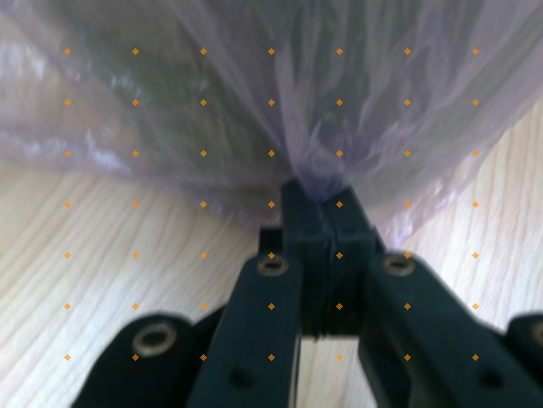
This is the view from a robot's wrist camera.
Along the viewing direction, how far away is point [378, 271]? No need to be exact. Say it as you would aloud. Three inches.
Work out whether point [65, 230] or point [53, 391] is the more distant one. Point [65, 230].
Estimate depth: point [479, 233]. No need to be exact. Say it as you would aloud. Five inches.
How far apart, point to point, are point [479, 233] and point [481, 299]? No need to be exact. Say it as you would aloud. One inch.
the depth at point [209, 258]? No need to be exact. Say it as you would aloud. Five inches.
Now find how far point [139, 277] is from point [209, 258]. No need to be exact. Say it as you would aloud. One inch.
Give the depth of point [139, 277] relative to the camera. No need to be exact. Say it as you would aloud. Five inches.
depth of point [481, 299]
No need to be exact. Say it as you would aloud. Five inches.
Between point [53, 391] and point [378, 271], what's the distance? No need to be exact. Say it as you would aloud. Four inches.
